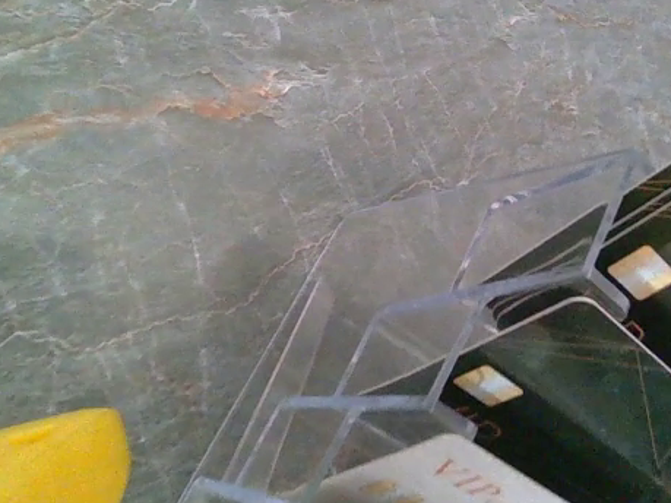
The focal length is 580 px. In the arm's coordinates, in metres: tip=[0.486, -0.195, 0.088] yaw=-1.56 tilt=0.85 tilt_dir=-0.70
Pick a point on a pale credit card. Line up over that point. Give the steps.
Pale credit card: at (440, 499)
Where the gripper would land: (249, 377)
Error right in the picture ≈ 0.019 m
Error up in the picture ≈ -0.020 m
Picture right, in the arm's axes = (cos(yaw), sin(yaw)) = (cos(-1.56), sin(-1.56)) = (0.011, -1.000)
Picture up, in the arm's axes = (-sin(yaw), cos(yaw)) = (1.000, 0.011)
Move = error right · picture right + error up · picture up = 0.019 · (0.011, -1.000) + (-0.020) · (1.000, 0.011) = (-0.020, -0.019) m
New position = tip + move = (0.486, -0.195) + (-0.020, -0.019) = (0.466, -0.214) m
Length of the move = √((-0.020)² + (-0.019)²) = 0.028 m
Lined up already (within 0.02 m)? 0.028 ≥ 0.02, so no
